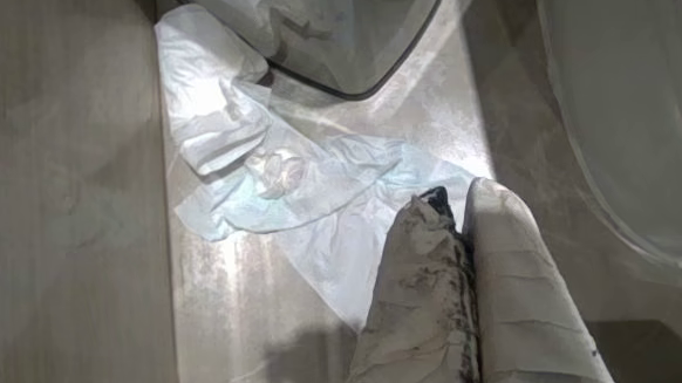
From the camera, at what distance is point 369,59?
24.17 inches

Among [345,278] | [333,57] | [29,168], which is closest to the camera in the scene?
[29,168]

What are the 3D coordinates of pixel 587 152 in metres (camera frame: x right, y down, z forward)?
(0.219, -0.035, 0.676)

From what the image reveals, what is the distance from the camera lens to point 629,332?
2.123 ft

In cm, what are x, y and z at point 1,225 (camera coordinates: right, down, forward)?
(-18.0, 1.8, 42.2)

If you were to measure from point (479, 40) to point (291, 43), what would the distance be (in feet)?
0.659

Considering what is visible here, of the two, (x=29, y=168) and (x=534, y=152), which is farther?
(x=534, y=152)

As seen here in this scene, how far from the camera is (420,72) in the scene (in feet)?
2.296

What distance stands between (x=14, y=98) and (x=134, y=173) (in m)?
0.174

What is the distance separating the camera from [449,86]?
0.696 m

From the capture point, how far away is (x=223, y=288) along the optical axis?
67.3 centimetres

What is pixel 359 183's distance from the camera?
2.190ft

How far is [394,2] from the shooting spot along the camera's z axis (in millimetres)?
547

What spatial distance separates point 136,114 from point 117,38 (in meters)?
0.060

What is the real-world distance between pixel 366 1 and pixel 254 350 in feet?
1.057

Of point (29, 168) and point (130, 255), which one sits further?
point (130, 255)

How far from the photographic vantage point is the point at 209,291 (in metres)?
0.674

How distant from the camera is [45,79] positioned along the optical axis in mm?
487

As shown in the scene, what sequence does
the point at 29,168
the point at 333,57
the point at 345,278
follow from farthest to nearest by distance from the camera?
1. the point at 345,278
2. the point at 333,57
3. the point at 29,168

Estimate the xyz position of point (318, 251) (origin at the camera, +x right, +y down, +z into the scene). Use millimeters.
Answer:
(-19, 51, 666)

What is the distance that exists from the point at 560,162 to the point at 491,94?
8.6 cm

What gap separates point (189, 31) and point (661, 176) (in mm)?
420

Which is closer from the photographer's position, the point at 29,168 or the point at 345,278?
the point at 29,168
